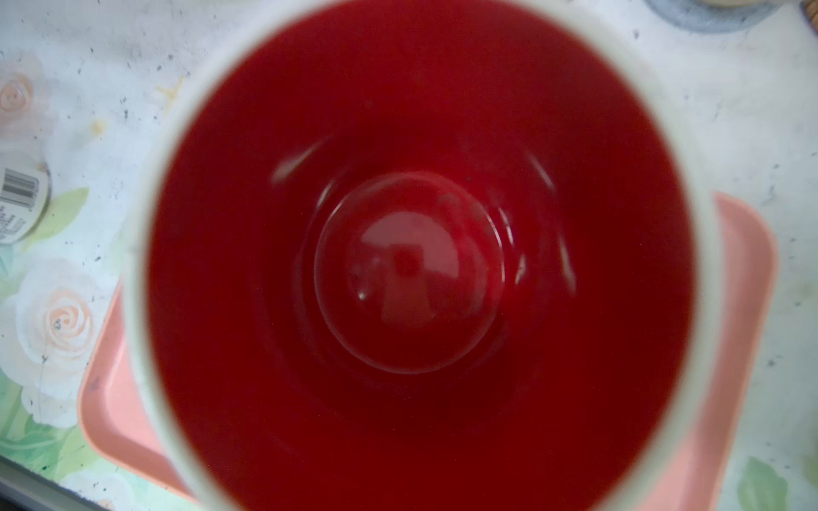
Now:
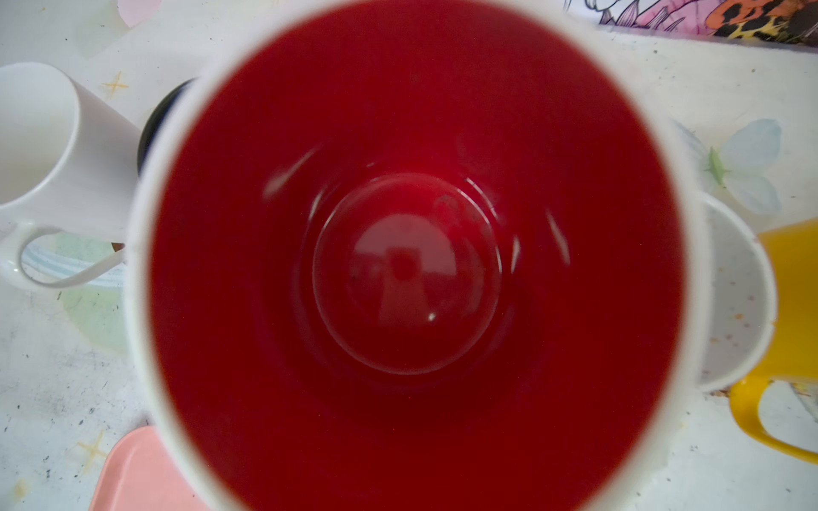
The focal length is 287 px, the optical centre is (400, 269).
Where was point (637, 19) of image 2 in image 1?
out of view
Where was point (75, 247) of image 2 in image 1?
out of view
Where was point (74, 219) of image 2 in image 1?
out of view
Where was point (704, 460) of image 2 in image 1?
out of view
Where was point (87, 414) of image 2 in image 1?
[163, 60]
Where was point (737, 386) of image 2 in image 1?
out of view
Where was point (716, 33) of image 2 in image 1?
out of view
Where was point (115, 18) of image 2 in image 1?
out of view
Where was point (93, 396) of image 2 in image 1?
[169, 43]
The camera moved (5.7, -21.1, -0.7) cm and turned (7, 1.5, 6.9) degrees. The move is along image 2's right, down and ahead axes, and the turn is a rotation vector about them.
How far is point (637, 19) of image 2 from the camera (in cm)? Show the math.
Same point in image 1: out of view, so can't triangulate
Depth ≈ 27.8 cm
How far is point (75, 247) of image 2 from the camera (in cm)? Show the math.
Same point in image 1: out of view, so can't triangulate
Depth ≈ 26.5 cm
